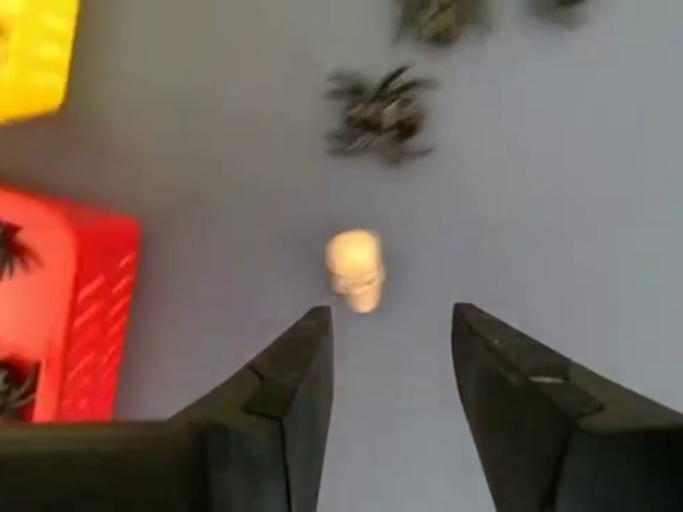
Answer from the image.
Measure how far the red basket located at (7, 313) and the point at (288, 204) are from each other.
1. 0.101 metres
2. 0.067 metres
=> 1.
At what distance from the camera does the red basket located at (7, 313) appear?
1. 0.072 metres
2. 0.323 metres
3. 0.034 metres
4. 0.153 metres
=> 4.
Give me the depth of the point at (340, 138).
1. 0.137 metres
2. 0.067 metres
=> 1.
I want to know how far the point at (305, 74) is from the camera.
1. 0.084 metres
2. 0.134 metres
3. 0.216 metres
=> 2.
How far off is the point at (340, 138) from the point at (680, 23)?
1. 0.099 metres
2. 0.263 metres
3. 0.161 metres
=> 1.
